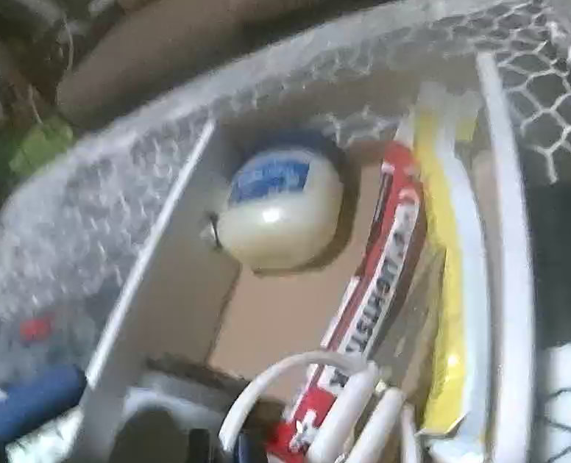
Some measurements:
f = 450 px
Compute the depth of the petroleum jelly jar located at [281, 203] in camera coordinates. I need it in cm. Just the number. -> 23.6
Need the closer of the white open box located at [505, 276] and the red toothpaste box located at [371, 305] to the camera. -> white open box
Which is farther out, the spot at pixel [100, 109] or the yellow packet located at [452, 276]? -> spot at pixel [100, 109]
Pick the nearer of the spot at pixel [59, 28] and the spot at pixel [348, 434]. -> spot at pixel [348, 434]
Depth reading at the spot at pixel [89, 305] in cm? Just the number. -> 34.9
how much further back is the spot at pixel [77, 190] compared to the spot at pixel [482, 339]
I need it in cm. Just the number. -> 36.9
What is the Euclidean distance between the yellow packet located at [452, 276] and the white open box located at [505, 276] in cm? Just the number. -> 6.4
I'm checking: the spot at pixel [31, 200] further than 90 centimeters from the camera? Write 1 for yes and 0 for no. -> 0
